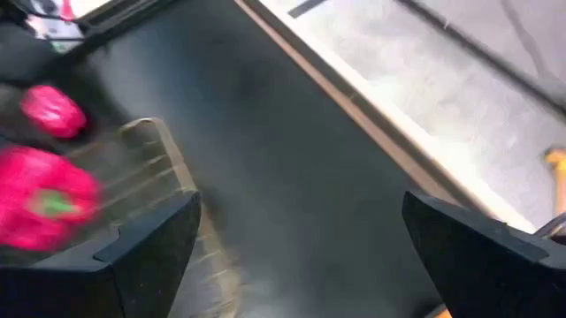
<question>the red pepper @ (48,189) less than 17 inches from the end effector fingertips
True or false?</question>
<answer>True.</answer>
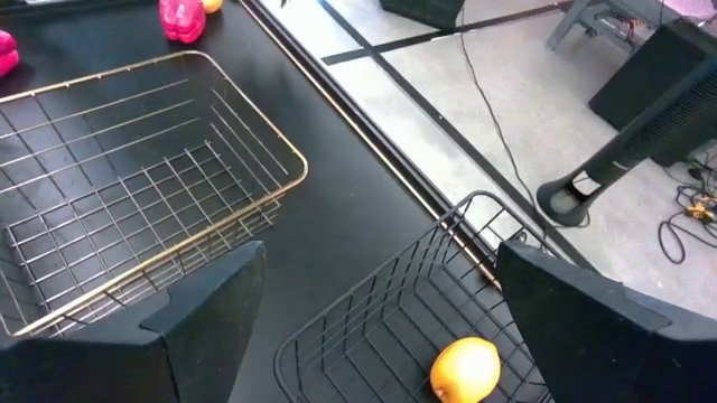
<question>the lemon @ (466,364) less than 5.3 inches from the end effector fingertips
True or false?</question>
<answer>False.</answer>
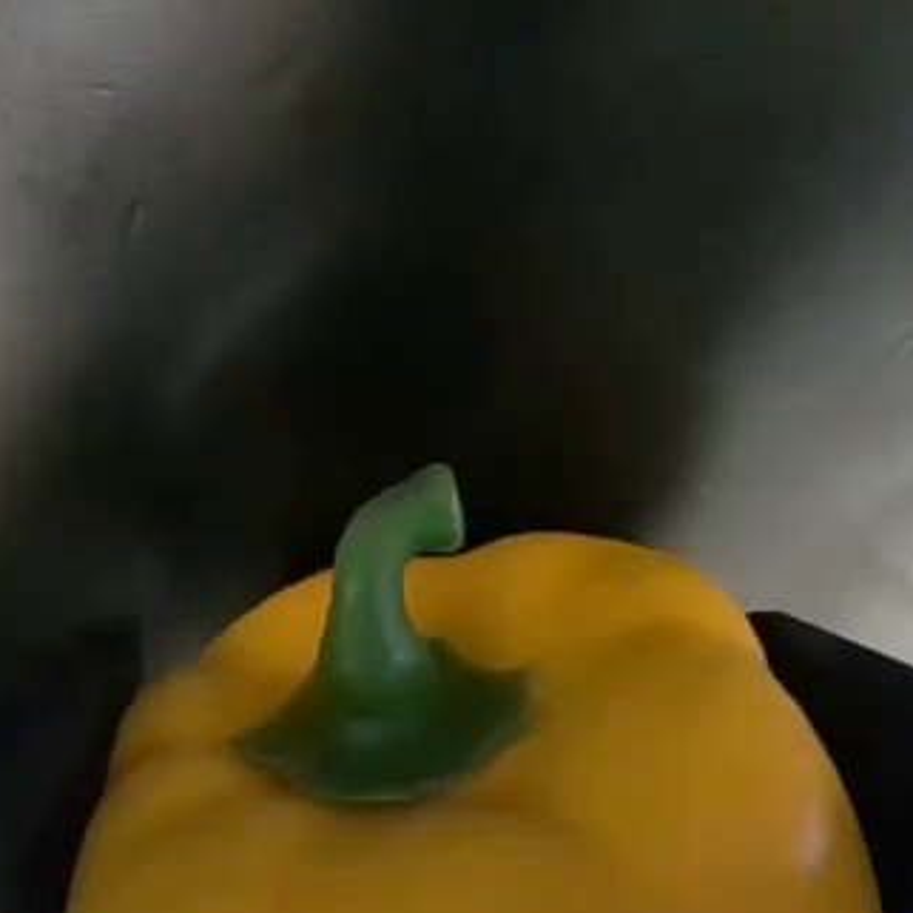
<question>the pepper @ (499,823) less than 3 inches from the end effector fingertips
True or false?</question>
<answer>True.</answer>
